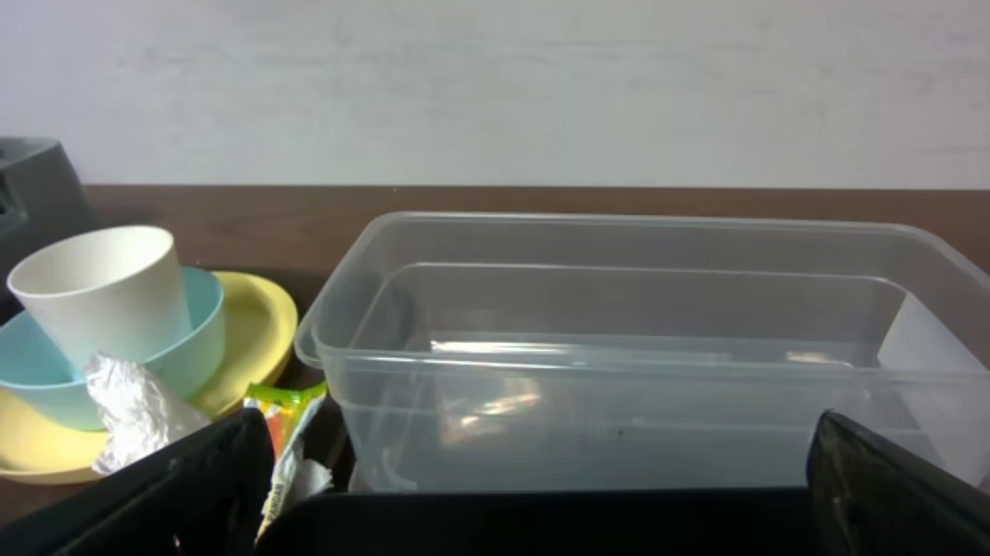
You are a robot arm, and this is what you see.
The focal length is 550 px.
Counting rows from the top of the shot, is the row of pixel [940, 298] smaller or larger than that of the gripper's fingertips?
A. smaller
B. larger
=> A. smaller
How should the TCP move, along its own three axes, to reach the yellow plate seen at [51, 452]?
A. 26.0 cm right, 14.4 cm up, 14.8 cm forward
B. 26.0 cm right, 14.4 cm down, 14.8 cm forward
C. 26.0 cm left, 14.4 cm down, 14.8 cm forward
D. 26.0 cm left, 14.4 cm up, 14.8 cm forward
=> C. 26.0 cm left, 14.4 cm down, 14.8 cm forward
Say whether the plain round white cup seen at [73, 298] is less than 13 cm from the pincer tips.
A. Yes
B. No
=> B. No
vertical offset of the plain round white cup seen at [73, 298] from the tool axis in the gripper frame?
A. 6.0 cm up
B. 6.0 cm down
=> B. 6.0 cm down
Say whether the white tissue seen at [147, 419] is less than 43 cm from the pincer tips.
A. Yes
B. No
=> A. Yes
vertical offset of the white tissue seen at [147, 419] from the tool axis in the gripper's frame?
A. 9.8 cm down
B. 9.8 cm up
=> A. 9.8 cm down
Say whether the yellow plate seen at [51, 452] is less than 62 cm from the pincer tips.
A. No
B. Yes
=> B. Yes
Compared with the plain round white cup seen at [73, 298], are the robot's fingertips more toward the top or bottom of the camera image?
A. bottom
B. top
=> A. bottom
